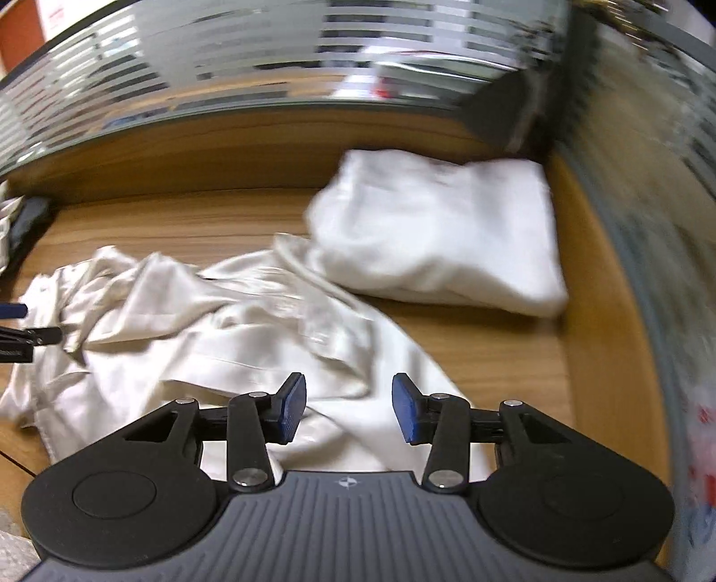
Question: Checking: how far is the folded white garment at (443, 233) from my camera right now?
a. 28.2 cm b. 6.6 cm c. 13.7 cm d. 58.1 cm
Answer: a

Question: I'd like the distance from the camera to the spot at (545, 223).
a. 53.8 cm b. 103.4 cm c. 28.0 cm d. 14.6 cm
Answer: c

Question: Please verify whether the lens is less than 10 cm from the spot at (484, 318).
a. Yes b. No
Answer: b

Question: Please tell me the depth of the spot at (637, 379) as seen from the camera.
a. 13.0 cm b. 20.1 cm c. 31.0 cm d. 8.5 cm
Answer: b

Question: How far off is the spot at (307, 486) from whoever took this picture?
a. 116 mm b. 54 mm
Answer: b

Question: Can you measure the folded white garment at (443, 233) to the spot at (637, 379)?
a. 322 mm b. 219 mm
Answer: b

